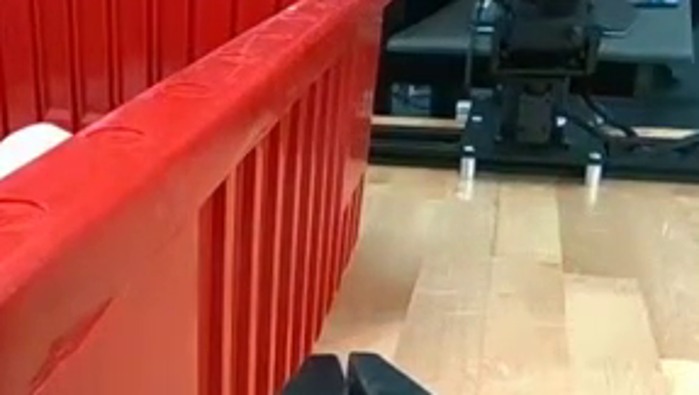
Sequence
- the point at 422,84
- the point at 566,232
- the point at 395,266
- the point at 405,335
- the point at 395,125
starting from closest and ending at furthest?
the point at 405,335
the point at 395,266
the point at 566,232
the point at 395,125
the point at 422,84

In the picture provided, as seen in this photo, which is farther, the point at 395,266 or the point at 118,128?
the point at 395,266

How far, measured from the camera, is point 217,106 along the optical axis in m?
0.17

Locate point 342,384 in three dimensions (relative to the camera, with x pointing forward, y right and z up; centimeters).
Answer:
(9.3, -0.1, -2.2)

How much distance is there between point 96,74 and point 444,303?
32.5 centimetres

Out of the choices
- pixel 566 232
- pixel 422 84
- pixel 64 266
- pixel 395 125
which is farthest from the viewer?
pixel 422 84

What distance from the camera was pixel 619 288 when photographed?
0.53 meters

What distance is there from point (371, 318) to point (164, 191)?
37.0cm

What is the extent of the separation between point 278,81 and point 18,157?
0.41 metres

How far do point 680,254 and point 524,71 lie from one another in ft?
0.71

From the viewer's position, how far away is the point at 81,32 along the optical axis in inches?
23.71

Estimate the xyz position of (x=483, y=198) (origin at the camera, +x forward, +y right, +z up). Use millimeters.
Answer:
(691, 112, -3)

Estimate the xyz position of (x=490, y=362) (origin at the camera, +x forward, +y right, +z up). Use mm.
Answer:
(444, 78, -92)

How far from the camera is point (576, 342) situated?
1.530ft

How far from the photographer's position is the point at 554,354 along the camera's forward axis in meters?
0.45

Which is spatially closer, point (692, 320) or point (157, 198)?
point (157, 198)

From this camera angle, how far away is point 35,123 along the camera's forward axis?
0.63 meters

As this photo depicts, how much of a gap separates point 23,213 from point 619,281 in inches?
19.62

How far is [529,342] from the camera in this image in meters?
0.47

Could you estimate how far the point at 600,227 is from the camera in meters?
0.63

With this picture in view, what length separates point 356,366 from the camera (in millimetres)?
101

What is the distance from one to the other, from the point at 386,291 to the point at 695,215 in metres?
0.29

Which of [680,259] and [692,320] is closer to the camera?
[692,320]
